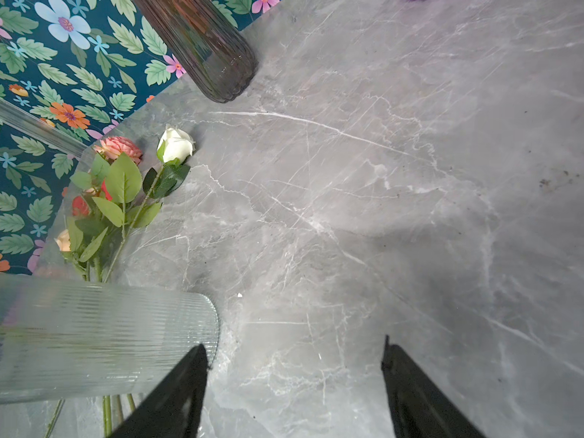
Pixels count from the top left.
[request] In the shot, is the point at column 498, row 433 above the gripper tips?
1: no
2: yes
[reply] 1
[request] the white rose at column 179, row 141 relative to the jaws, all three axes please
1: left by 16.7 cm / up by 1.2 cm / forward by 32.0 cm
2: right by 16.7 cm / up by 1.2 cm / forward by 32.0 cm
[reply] 1
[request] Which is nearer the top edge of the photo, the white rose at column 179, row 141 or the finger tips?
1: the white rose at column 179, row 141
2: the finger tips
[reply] 1
